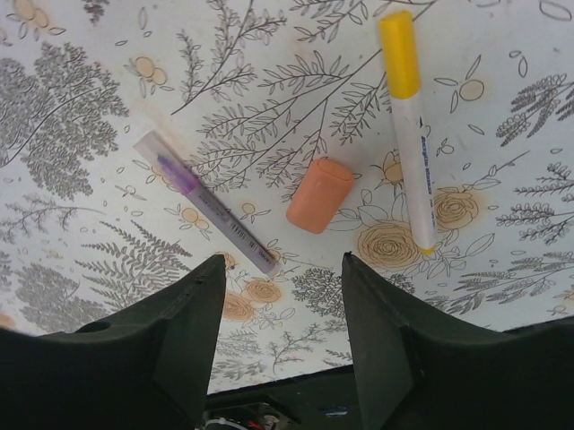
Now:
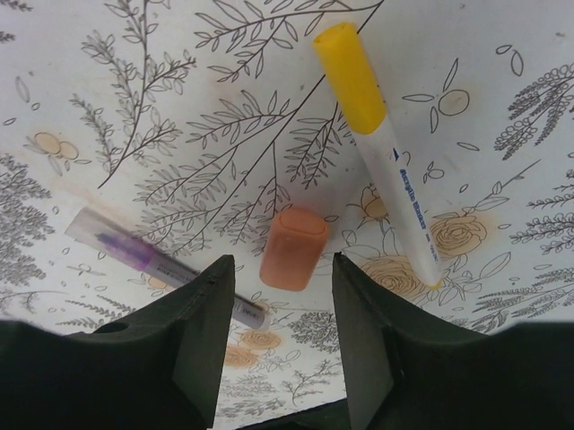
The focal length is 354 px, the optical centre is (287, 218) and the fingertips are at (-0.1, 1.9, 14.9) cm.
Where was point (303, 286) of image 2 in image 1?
[321, 230]
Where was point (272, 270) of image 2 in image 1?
[300, 209]
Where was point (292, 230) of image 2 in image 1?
[327, 173]
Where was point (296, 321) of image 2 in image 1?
[300, 275]
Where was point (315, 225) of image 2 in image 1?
[345, 173]
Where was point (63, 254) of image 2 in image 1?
[116, 173]
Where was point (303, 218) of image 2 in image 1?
[336, 166]
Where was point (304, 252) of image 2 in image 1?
[331, 195]
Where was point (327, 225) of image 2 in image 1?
[352, 179]
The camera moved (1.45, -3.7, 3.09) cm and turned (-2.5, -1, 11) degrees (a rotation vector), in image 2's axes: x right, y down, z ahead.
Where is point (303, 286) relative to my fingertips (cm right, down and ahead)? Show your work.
In image 1: (321, 230)
Lens distortion: small
Without the rotation = (321, 230) rotated by (2.5, 1, -11) degrees = (327, 207)
Shift in y = 207 - 286 = -79 px
Pixels from centre = 207 - 218 = -11 px
Depth = (focal length * move down - pixels from centre * move ahead) / shift = (354 * (-3.7) - (-11) * 3.09) / (-79) = (-1309.8 - (-33.99)) / (-79) = -1275.81 / (-79) = 16.1 cm
Right of the camera = (x - centre x) * depth / focal length = (303 - 287) * 16.1 / 354 = 0.7 cm
Down from the camera = (y - centre y) * depth / focal length = (286 - 218) * 16.1 / 354 = 3.1 cm
From the fingertips = (right, down, depth) - fingertips = (0.7, 3.1, 16.1) - (-0.1, 1.9, 14.9) = (0.8, 1.2, 1.2) cm
Between the fingers? maybe
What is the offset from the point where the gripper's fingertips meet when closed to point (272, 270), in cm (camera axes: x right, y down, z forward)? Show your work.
In image 1: (300, 209)
Lens distortion: small
Without the rotation = (300, 209) rotated by (2.5, 1, -11) degrees = (303, 191)
Shift in y = 191 - 270 = -79 px
Pixels from centre = 191 - 218 = -27 px
Depth = (focal length * move down - pixels from centre * move ahead) / shift = (354 * (-3.7) - (-27) * 3.09) / (-79) = (-1309.8 - (-83.43)) / (-79) = -1226.37 / (-79) = 15.5 cm
Right of the camera = (x - centre x) * depth / focal length = (272 - 287) * 15.5 / 354 = -0.7 cm
Down from the camera = (y - centre y) * depth / focal length = (270 - 218) * 15.5 / 354 = 2.3 cm
From the fingertips = (right, down, depth) - fingertips = (-0.7, 2.3, 15.5) - (-0.1, 1.9, 14.9) = (-0.6, 0.4, 0.6) cm
Between the fingers? yes
